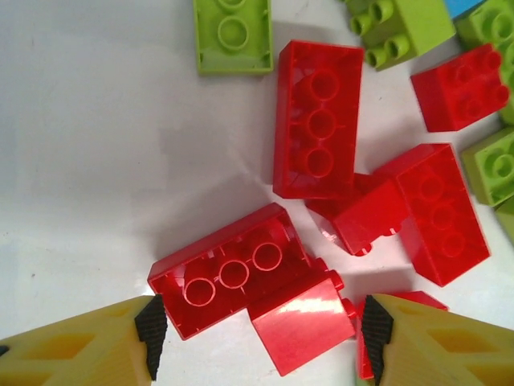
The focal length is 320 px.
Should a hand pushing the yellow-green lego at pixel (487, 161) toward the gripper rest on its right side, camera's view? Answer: yes
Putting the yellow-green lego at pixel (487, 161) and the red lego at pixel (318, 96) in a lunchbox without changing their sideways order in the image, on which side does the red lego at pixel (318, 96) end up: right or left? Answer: left
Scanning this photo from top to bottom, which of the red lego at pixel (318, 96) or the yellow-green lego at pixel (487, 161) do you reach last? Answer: the yellow-green lego
